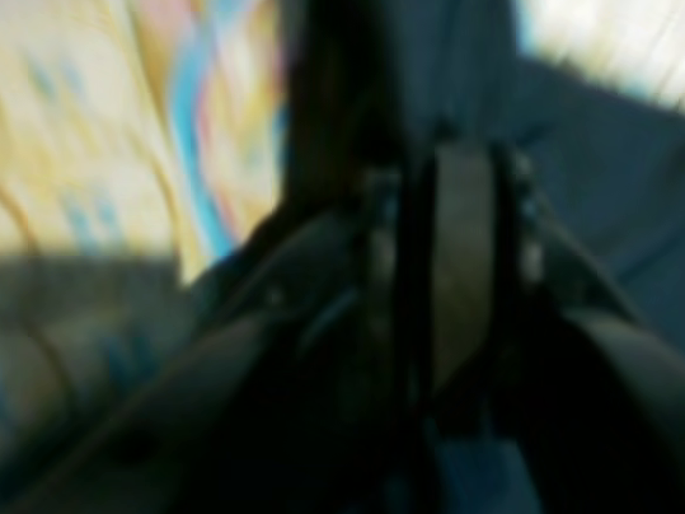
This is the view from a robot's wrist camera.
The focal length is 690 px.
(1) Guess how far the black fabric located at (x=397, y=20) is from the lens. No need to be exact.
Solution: roughly 14 cm
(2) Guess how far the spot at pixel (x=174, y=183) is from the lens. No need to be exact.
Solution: roughly 15 cm
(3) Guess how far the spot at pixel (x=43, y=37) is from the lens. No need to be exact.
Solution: roughly 15 cm
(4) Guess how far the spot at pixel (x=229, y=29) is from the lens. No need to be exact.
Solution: roughly 15 cm
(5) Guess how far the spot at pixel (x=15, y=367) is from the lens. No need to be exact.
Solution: roughly 15 cm
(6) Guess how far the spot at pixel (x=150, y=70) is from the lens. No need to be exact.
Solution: roughly 15 cm
